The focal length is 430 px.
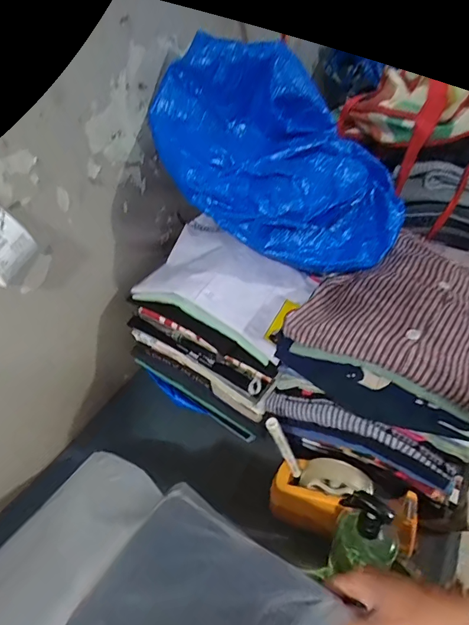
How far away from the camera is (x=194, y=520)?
436 millimetres

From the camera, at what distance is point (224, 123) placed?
0.668 m

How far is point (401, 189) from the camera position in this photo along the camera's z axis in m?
0.791

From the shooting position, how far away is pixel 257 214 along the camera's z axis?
57.2cm

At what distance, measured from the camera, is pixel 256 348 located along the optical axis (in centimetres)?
60.4

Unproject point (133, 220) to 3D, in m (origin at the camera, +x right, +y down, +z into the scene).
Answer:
(-0.162, -0.148, 0.690)

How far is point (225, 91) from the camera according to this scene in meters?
0.641

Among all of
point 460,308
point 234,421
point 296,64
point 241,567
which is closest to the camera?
point 241,567

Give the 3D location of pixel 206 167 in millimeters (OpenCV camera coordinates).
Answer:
(-40, -209, 619)

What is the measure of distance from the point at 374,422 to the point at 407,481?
107mm

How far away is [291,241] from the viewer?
604 millimetres

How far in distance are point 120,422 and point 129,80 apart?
0.533 metres

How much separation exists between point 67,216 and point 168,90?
0.799 feet

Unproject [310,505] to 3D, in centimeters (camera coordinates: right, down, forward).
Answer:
(10.4, 26.5, 58.6)

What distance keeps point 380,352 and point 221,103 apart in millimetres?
438

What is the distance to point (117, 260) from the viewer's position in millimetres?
681

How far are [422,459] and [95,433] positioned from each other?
0.504 meters

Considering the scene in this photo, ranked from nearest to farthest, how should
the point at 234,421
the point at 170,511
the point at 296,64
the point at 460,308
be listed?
the point at 170,511 → the point at 460,308 → the point at 296,64 → the point at 234,421

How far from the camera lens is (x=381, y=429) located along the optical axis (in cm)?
55.0

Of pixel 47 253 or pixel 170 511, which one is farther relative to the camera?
pixel 47 253

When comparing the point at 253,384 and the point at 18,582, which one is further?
the point at 253,384

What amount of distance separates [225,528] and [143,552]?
0.095 metres

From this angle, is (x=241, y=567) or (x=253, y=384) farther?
(x=253, y=384)
